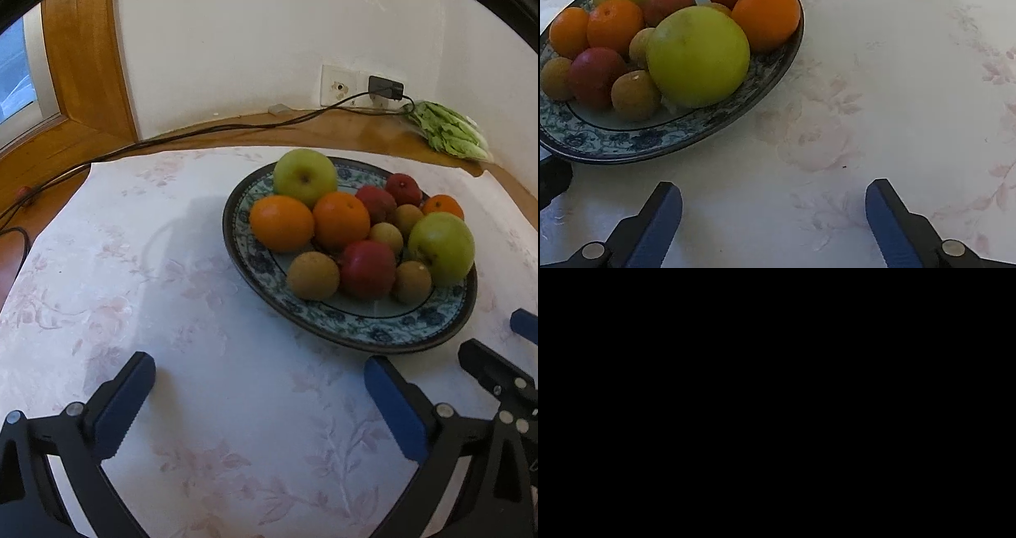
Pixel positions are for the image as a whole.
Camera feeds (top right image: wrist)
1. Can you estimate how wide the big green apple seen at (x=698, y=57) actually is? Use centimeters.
roughly 4.3 cm
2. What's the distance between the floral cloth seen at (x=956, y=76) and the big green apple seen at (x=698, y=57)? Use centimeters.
roughly 13.7 cm
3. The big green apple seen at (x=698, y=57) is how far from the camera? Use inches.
roughly 4.8 in
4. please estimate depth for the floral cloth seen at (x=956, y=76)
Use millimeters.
roughly 159 mm
